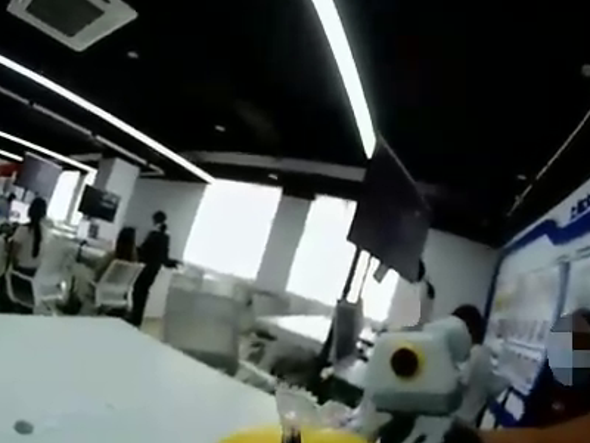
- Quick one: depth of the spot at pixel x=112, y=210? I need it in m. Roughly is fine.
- 3.3m
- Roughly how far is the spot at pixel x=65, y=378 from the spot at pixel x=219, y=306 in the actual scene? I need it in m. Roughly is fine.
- 1.1m
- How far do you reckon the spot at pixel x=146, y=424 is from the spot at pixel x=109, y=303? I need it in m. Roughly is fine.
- 2.8m
